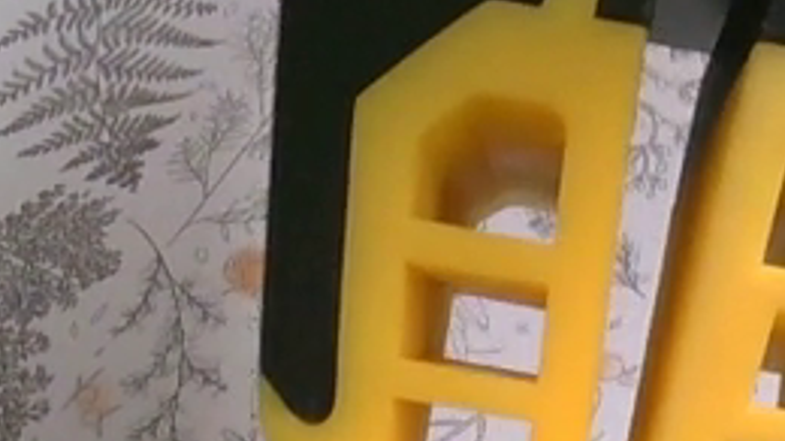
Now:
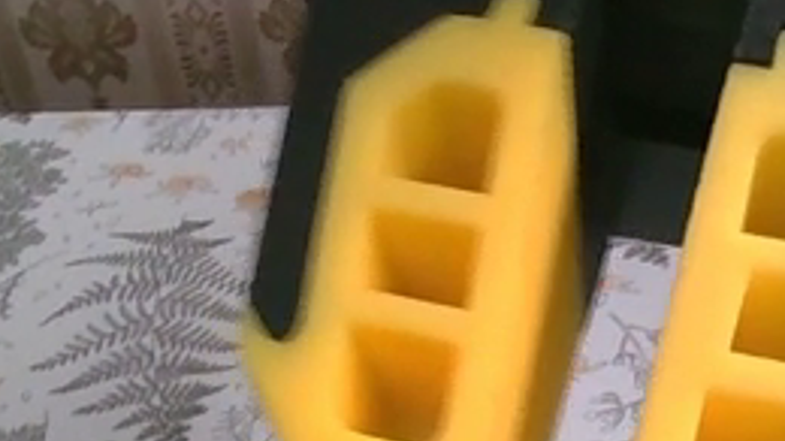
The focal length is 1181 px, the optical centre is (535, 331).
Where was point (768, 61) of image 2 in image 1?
moved
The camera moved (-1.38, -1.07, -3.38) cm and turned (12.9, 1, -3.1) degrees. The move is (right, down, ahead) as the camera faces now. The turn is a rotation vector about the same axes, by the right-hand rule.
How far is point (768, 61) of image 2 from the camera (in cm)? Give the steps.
Same point in image 1: it moved, so can't triangulate
Depth by eye ≈ 10.8 cm
